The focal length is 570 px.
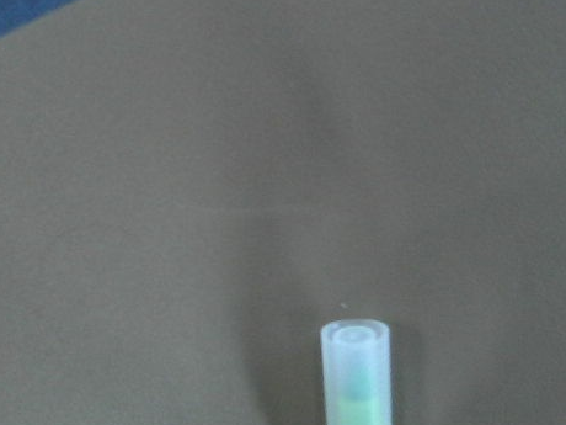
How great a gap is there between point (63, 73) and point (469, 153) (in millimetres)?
93

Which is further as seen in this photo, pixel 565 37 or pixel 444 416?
pixel 444 416

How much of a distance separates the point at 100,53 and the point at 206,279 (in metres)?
0.06

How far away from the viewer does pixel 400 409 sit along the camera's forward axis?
0.471ft

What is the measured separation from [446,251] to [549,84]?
0.144 feet

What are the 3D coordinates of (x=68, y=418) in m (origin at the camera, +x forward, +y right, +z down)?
(0.147, -0.055, 0.053)

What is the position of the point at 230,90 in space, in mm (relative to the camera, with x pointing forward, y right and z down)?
(129, -12, -27)

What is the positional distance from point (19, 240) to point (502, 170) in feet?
0.38

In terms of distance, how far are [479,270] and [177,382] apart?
79 mm

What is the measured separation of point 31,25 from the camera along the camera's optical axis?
12.7 cm

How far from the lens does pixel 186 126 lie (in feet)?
0.43

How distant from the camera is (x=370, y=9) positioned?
0.12 meters

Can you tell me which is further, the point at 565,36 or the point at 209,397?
the point at 209,397

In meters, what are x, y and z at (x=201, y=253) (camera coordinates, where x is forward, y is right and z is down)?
(0.137, -0.019, 0.010)

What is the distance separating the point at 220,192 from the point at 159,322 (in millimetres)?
36

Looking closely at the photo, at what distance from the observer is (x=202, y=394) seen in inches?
5.69

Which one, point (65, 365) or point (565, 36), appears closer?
point (565, 36)

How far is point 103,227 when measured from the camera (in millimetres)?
136

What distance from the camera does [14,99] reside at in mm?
131

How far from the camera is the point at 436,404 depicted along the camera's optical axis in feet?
0.47

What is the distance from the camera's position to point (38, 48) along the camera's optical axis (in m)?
0.13
